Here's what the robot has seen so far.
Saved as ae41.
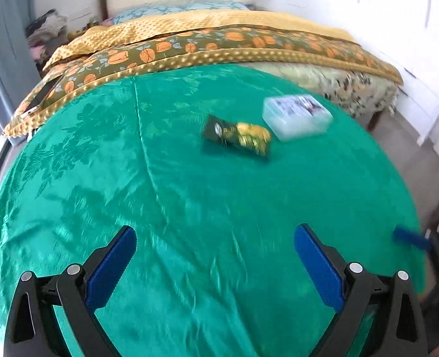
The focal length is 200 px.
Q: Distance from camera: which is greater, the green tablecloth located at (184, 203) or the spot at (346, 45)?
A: The spot at (346, 45) is further away.
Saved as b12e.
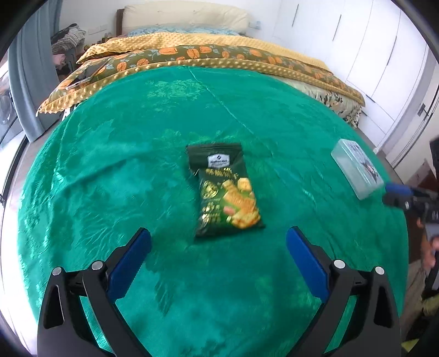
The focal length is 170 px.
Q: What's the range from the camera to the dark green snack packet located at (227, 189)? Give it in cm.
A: 12.5 centimetres, roughly.
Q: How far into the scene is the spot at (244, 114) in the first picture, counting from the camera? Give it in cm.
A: Around 27.1 centimetres.
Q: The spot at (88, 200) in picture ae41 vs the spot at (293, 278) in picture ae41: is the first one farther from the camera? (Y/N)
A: Y
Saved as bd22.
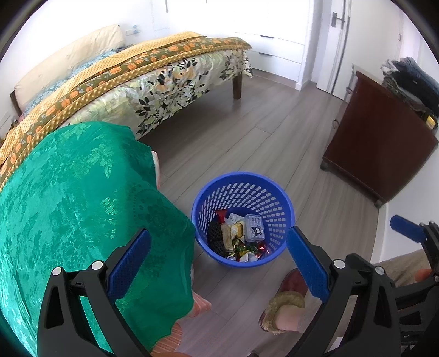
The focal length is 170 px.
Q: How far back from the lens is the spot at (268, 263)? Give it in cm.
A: Maybe 56.8 centimetres.
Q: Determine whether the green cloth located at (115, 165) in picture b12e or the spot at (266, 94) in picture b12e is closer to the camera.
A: The green cloth located at (115, 165) in picture b12e, by the look of it.
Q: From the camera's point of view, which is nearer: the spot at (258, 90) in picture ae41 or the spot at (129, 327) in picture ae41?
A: The spot at (129, 327) in picture ae41 is closest.
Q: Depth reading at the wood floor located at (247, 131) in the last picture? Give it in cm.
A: Somewhere near 97.3 centimetres.
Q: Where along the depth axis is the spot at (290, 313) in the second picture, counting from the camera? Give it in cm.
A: Roughly 8.7 centimetres from the viewpoint.
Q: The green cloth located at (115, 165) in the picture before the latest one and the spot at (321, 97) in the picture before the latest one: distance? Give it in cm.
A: Just about 87.7 centimetres.
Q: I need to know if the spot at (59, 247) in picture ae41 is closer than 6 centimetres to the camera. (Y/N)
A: N
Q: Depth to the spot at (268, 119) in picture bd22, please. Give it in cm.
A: It's 105.1 centimetres away.
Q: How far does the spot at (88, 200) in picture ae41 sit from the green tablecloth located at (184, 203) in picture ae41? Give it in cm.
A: About 10.7 centimetres.
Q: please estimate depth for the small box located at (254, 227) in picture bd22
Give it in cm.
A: About 54.4 centimetres from the camera.
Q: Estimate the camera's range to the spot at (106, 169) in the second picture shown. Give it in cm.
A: It's roughly 13.5 centimetres from the lens.
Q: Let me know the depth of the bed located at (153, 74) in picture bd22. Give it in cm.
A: 55.3 centimetres or so.
